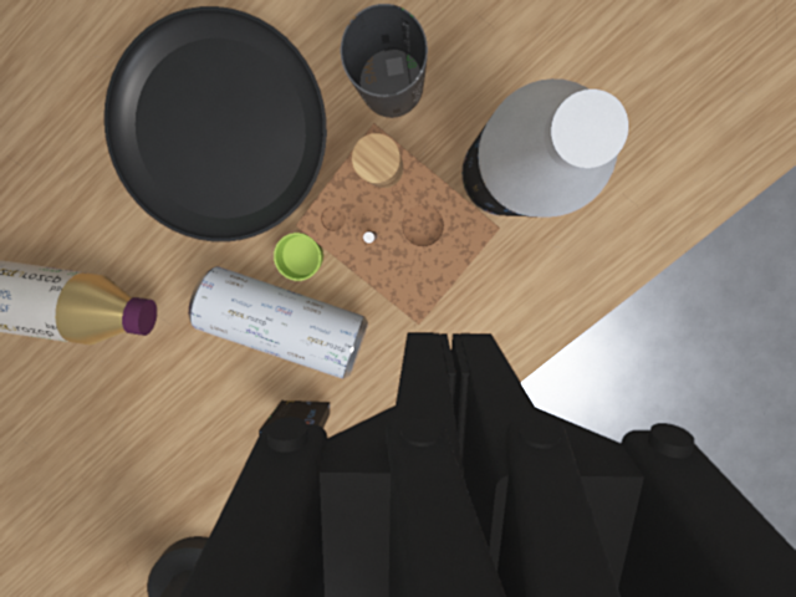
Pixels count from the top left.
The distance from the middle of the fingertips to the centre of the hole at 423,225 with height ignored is 2.4 cm.
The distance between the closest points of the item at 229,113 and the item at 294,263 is 1.2 cm.
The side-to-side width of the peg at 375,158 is 2.9 cm.
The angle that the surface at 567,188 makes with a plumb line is 27 deg.
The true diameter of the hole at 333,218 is 1.8 cm.
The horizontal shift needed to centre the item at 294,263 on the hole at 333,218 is 4.6 cm.
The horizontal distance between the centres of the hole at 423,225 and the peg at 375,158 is 5.0 cm.
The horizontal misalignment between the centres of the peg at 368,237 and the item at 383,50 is 11.7 cm.
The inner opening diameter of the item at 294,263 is 3.5 cm.
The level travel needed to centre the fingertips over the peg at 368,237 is 4.4 cm.
